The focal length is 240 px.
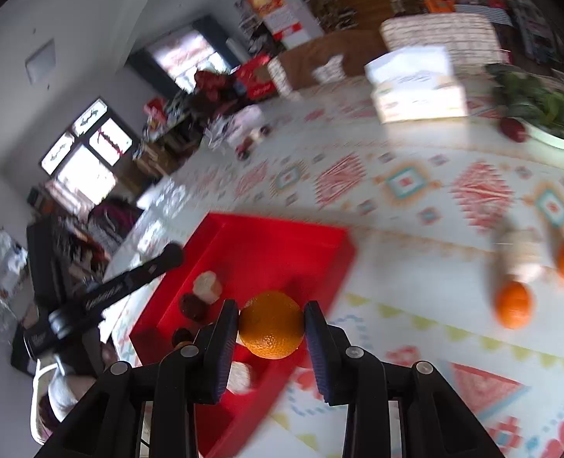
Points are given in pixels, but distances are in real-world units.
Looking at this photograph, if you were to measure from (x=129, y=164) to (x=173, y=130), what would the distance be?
1417 millimetres

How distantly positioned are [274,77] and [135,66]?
18.005ft

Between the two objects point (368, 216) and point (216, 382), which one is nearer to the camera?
point (216, 382)

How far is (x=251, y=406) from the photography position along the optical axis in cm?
13.7

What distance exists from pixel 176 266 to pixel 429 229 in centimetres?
24.4

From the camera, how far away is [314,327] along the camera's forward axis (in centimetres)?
9.1

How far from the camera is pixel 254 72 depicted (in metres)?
2.329

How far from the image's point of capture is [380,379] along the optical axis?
0.195 feet

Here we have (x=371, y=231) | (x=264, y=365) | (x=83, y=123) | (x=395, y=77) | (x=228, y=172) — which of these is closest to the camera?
(x=264, y=365)

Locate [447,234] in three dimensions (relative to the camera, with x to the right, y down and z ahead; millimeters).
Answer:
(150, 2, 178)

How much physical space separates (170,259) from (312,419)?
190mm

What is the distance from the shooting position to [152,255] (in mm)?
471

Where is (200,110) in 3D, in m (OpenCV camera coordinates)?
(-1.197, -1.813, 3.125)

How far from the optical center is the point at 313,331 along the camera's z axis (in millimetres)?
91

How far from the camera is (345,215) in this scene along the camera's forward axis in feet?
0.845

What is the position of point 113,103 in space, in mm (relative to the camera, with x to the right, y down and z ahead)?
(-3626, -2853, 3731)

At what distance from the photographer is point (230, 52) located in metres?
5.520

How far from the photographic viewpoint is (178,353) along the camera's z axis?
2.79 inches

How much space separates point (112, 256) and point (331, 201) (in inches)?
46.81

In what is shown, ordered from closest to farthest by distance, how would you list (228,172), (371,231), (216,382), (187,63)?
(216,382)
(371,231)
(228,172)
(187,63)

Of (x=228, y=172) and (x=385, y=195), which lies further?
(x=228, y=172)

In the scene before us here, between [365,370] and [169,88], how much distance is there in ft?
20.646

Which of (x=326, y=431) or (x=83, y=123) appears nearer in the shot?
(x=326, y=431)
